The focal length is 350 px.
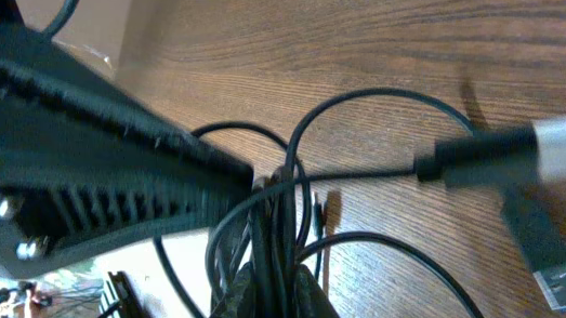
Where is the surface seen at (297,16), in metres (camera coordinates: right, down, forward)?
(0.011, -0.115, 0.281)

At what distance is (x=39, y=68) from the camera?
9.1 cm

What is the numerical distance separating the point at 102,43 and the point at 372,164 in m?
0.77

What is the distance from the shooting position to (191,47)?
0.46 meters

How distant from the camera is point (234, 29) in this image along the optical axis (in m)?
0.36

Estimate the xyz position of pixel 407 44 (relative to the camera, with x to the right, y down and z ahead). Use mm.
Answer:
(70, -64, 196)

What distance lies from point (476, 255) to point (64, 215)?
0.16 m

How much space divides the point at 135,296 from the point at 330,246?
0.37m

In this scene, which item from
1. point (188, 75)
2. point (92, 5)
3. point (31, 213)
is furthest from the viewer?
point (92, 5)

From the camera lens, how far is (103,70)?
2.572ft

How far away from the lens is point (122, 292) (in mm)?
484

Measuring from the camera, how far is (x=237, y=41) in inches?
14.01

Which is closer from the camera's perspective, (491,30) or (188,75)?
(491,30)

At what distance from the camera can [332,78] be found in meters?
0.24

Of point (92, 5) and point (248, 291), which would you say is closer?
point (248, 291)

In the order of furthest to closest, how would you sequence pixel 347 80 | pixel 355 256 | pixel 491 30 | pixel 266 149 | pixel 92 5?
1. pixel 92 5
2. pixel 266 149
3. pixel 347 80
4. pixel 355 256
5. pixel 491 30

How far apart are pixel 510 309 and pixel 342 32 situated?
182 mm

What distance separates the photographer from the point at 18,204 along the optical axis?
0.299ft

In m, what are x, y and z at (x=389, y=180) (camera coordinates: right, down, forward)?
(0.058, 0.011, 0.193)

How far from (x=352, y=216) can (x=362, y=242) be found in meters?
0.02

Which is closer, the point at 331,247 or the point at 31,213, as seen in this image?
the point at 31,213

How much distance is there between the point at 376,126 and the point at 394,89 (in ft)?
0.08

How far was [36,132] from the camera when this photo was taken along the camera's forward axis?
83mm
